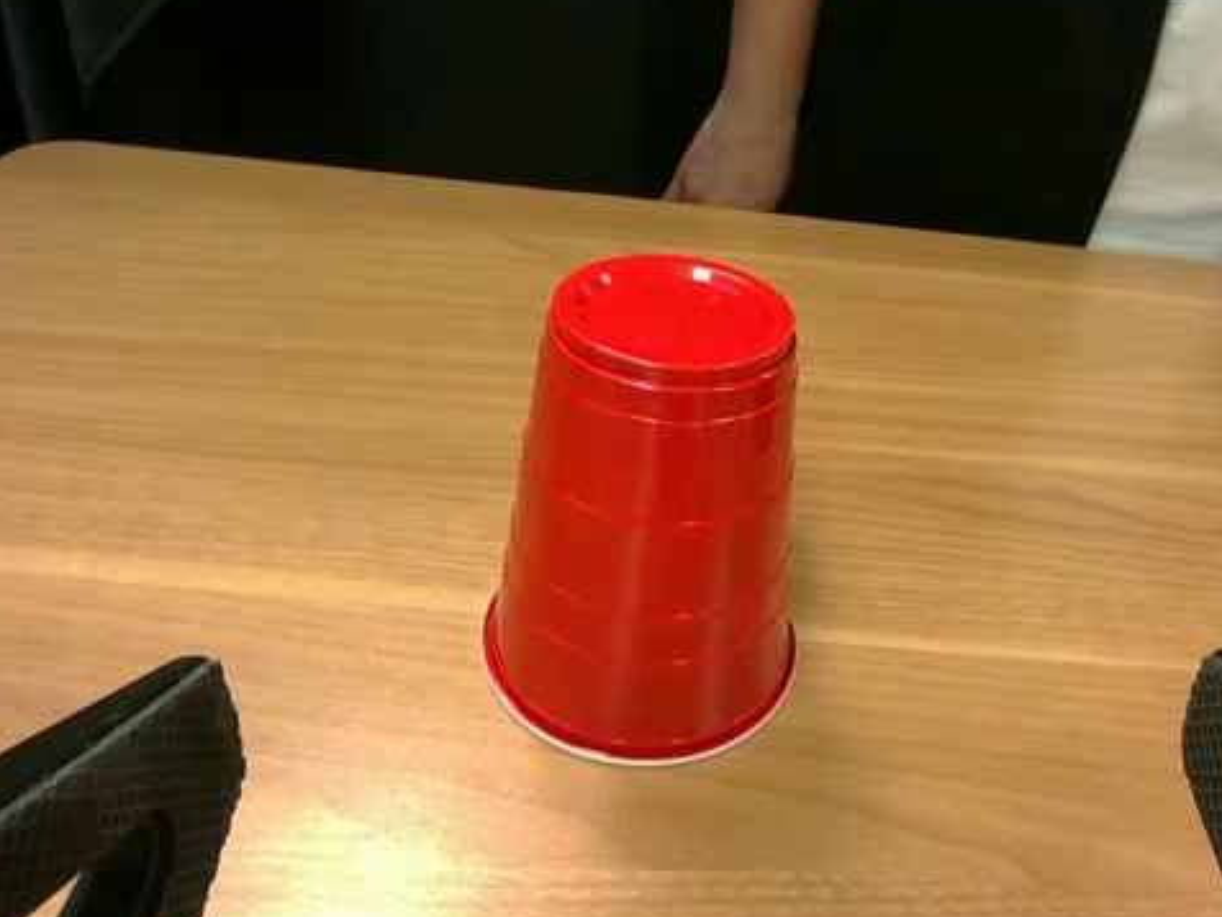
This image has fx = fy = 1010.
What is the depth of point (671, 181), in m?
0.702
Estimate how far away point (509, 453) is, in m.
0.377
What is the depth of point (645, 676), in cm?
25.7
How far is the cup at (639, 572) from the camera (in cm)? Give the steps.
Actual size ≈ 13.4 cm
Endpoints: (639, 255), (639, 761)
Apparent size = 761 - 255 = 506 px
Depth = focal length * actual size / apparent size = 1010 * 13.4 / 506 = 26.7 cm
